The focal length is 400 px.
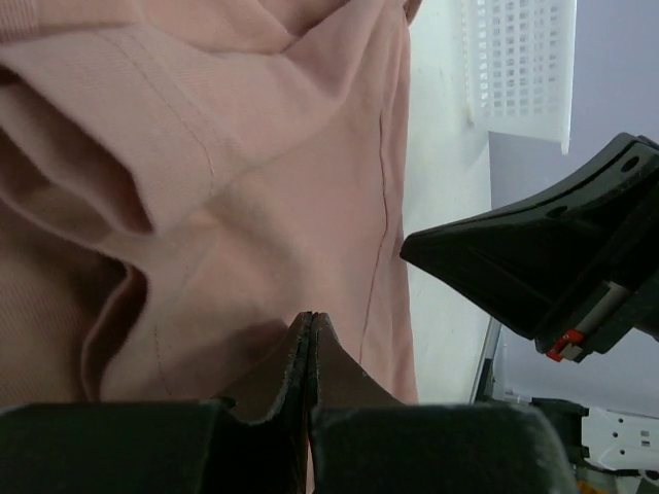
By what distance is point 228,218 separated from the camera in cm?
12.7

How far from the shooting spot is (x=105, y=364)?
0.09 meters

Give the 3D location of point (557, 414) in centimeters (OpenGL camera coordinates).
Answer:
(29.3, -21.7, -52.6)

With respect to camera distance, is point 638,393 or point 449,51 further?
point 638,393

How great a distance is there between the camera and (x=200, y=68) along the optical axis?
97 millimetres

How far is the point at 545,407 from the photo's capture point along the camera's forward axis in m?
0.54

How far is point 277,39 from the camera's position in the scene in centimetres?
14.0

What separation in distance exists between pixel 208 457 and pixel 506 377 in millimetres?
987

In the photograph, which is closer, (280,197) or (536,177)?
(280,197)

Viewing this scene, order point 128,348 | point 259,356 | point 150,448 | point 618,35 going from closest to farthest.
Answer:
1. point 150,448
2. point 128,348
3. point 259,356
4. point 618,35

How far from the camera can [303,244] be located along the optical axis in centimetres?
16.0

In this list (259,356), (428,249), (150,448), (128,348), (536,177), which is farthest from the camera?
(536,177)

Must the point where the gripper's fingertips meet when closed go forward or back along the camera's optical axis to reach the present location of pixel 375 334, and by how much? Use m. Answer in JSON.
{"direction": "forward", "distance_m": 0.077}

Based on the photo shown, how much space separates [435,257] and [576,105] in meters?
0.56

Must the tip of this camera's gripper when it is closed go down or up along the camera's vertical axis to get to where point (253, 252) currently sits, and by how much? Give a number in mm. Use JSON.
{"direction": "up", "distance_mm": 24}

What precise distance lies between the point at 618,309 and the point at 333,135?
0.14 m

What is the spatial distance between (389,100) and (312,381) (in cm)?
17.0

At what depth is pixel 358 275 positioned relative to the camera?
210 millimetres

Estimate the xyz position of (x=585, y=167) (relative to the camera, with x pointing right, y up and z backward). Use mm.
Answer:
(124, 42, -198)

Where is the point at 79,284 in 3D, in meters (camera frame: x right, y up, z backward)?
(-0.060, -0.008, -0.093)

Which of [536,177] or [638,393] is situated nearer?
[536,177]

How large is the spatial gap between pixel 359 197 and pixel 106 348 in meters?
0.14

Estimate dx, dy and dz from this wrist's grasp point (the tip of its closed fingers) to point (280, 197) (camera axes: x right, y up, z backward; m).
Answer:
(-0.012, 0.044, -0.001)

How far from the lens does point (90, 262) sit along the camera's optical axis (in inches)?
3.71

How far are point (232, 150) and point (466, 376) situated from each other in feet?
1.71

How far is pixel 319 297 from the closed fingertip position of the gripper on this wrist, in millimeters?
27

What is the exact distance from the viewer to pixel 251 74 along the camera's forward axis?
0.373 feet
